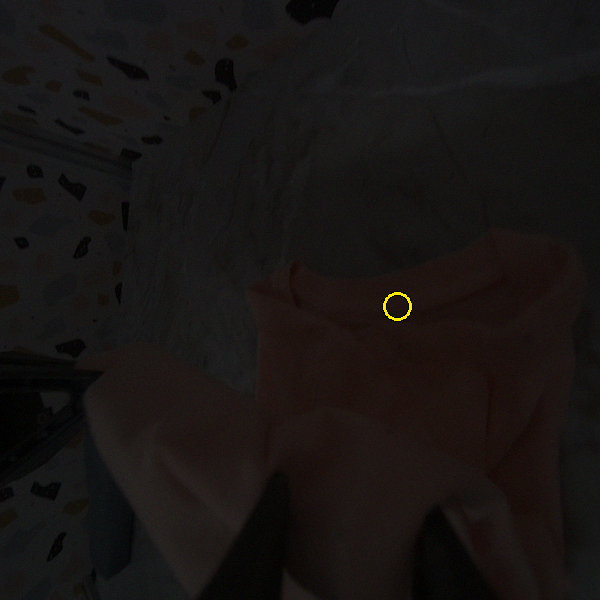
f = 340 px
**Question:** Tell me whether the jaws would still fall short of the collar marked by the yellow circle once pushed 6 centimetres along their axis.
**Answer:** Yep

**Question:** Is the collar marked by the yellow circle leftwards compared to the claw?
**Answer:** Nope

